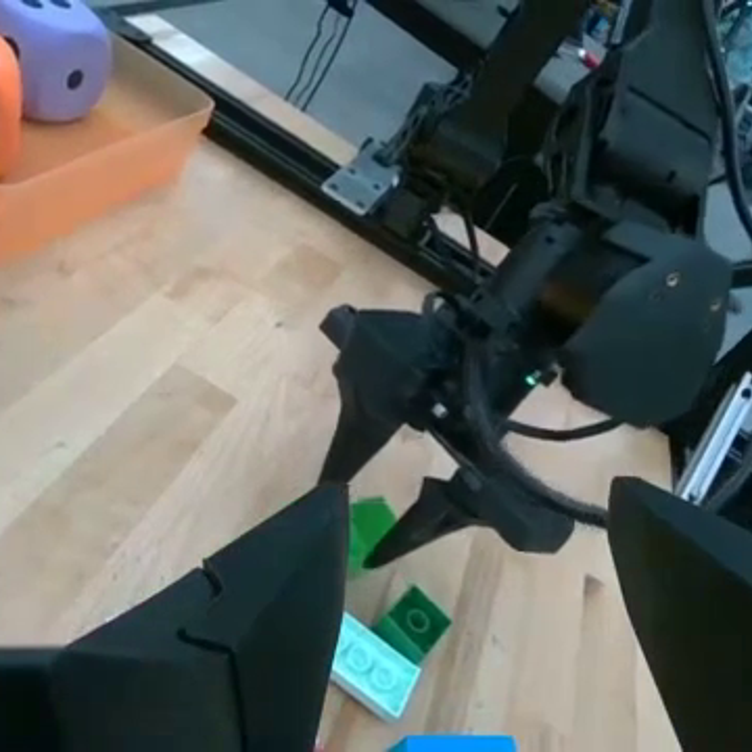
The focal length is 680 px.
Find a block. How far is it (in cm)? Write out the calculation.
Position in the image: (377, 675)
Opposite edges: (350, 695), (386, 646)
Size in the image = √((386 − 350)² + (695 − 646)²) = 61 px
True size ≈ 3.2 cm
Distance from the camera = focal length × true size ÷ size in the image = 680 × 3.2 ÷ 61 = 35.7 cm
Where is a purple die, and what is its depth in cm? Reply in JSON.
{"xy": [57, 34], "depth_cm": 50.2}
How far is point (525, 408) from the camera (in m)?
0.61
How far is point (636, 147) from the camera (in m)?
0.30
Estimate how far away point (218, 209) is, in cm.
58.8
